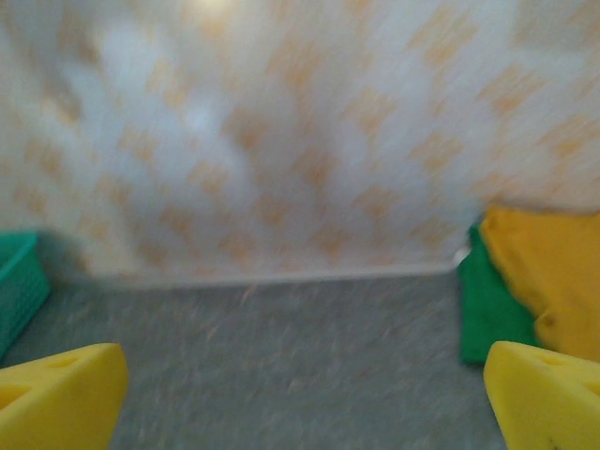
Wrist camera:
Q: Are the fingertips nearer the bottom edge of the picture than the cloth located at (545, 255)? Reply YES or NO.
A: YES.
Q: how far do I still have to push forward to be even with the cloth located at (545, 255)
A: Still 25.8 cm.
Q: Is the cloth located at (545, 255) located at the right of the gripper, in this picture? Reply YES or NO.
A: YES
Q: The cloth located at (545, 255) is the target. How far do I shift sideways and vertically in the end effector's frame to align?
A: It's 25.2 cm right and 12.5 cm down in the gripper's frame.
